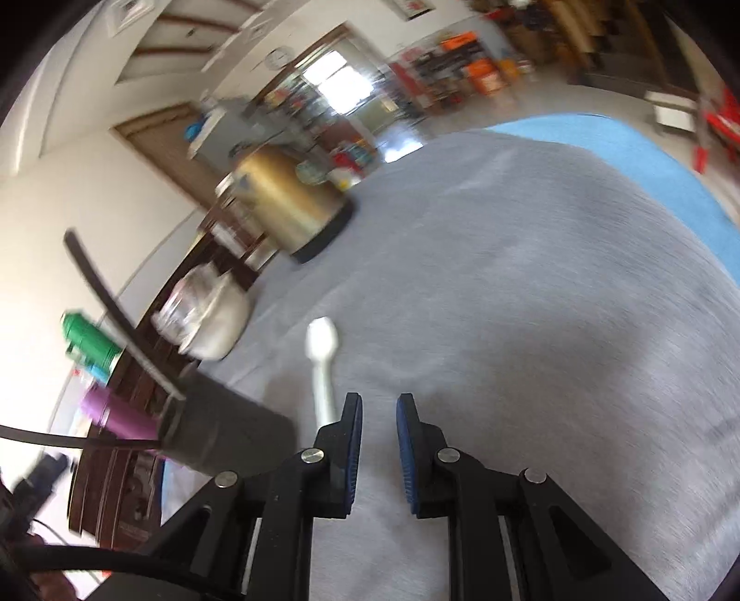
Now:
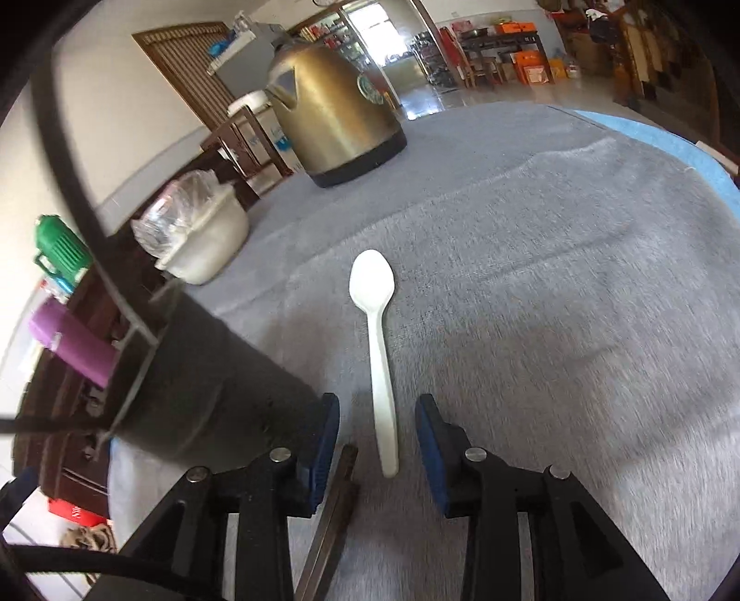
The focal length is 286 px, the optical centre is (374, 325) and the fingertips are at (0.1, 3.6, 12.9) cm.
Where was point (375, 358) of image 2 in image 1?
[323, 402]
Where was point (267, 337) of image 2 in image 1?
[265, 393]
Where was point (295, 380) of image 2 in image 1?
[286, 422]
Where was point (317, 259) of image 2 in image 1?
[294, 328]
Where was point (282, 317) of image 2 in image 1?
[273, 378]
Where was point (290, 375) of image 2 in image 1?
[283, 418]
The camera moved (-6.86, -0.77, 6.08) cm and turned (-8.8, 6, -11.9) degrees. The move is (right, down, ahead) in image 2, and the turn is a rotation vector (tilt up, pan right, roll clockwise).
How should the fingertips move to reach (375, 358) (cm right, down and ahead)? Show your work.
In image 1: (323, 402)
Lens distortion: small
Corrected for the turn = (323, 402) rotated by (8.8, -6, 11.9) degrees = (283, 343)
Parallax in x = 283 - 375 = -92 px
Pixels from centre = 283 - 374 = -91 px
Depth = (focal length * move right - pixels from centre * move ahead) / parallax = (286 * (-6.86) - (-91) * 6.08) / (-92) = (-1961.96 - (-553.28)) / (-92) = -1408.68 / (-92) = 15.3 cm
Right of the camera = (x - centre x) * depth / focal length = (375 - 374) * 15.3 / 286 = 0.1 cm
Down from the camera = (y - centre y) * depth / focal length = (358 - 325) * 15.3 / 286 = 1.8 cm
From the fingertips = (right, down, depth) - fingertips = (0.1, 1.8, 15.3) - (0.1, 3.6, 12.9) = (0.0, -1.8, 2.4) cm
Is that point where the fingertips would close? no
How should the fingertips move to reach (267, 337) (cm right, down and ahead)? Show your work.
In image 1: (265, 393)
Lens distortion: too large to triangulate
Estimated depth ~ 22.0 cm
Right of the camera ~ -8.6 cm
Down from the camera ~ 0.9 cm
From the fingertips = (right, down, depth) - fingertips = (-8.6, 0.9, 22.0) - (0.1, 3.6, 12.9) = (-8.7, -2.7, 9.1) cm
Is that point where the fingertips would close? no
